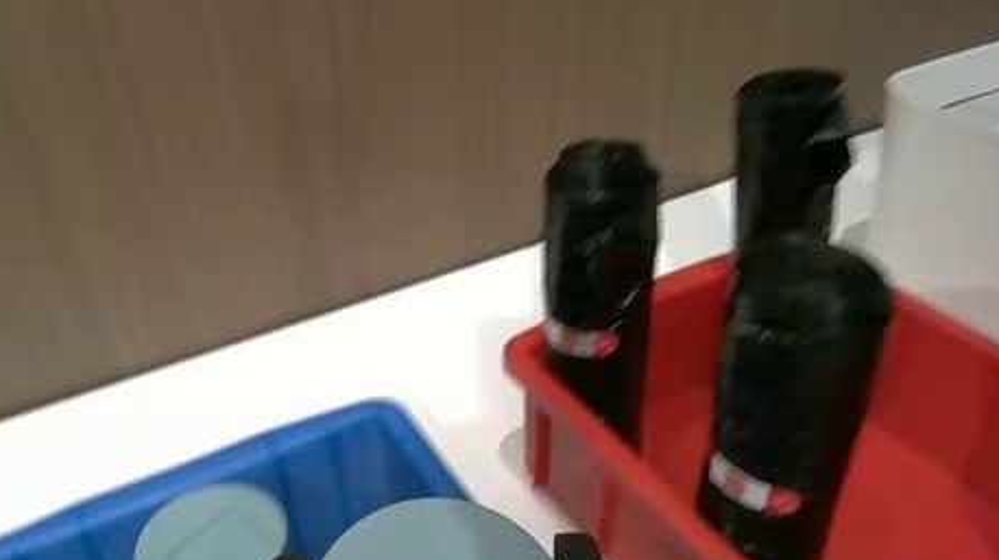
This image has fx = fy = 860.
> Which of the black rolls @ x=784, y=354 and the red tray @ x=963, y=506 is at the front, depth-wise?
The black rolls, by the look of it.
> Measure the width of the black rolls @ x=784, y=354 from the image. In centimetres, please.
3.8 centimetres or so.
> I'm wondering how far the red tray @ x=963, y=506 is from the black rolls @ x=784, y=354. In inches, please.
Straight line: 8.1 inches.
